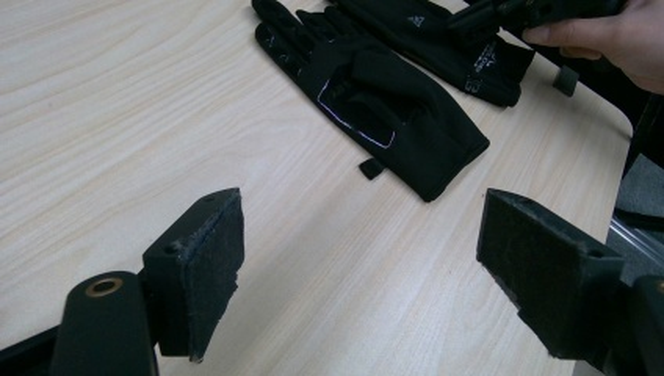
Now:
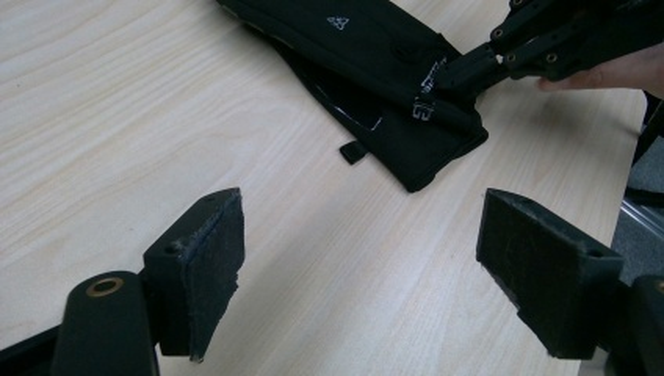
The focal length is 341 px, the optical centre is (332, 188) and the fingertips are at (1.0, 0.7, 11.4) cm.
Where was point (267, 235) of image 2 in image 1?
[276, 249]
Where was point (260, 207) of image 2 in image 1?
[271, 222]
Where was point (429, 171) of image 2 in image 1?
[443, 181]
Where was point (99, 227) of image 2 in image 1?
[121, 238]
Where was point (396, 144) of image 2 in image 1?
[411, 158]
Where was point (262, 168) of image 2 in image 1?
[273, 185]
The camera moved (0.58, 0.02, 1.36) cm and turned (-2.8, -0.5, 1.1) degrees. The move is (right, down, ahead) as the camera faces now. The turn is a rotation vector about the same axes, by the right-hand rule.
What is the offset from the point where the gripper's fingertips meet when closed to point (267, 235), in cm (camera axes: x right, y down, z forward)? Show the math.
Same point in image 1: (276, 249)
Lens distortion: small, but the point shifts too little to triangulate reliably
Depth by eye ≈ 18.6 cm
Right of the camera = (x − centre x) × depth / focal length = (267 − 332) × 18.6 / 341 = -3.5 cm
Down from the camera = (y − centre y) × depth / focal length = (235 − 188) × 18.6 / 341 = 2.6 cm
From the fingertips = (right, down, depth) − fingertips = (-3.5, 2.6, 18.6) − (1.0, 0.7, 11.4) = (-4.5, 1.9, 7.2) cm
Between the fingers? no
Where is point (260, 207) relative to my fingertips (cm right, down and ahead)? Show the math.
Same point in image 1: (271, 222)
Lens distortion: small
With the camera's turn undone = (271, 222) rotated by (2.8, 0.5, -1.1) degrees = (275, 206)
Shift in x = 275 − 260 = 15 px
Pixels from centre = 275 − 332 = -57 px
Depth = (focal length × move right − pixels from centre × move ahead) / shift = (341 × 0.58 − (-57) × 1.36) / 15 = (197.78 − (-77.52)) / 15 = 275.3 / 15 = 18.4 cm
Right of the camera = (x − centre x) × depth / focal length = (260 − 332) × 18.4 / 341 = -3.9 cm
Down from the camera = (y − centre y) × depth / focal length = (207 − 188) × 18.4 / 341 = 1.0 cm
From the fingertips = (right, down, depth) − fingertips = (-3.9, 1.0, 18.4) − (1.0, 0.7, 11.4) = (-4.9, 0.3, 7.0) cm
Between the fingers? no
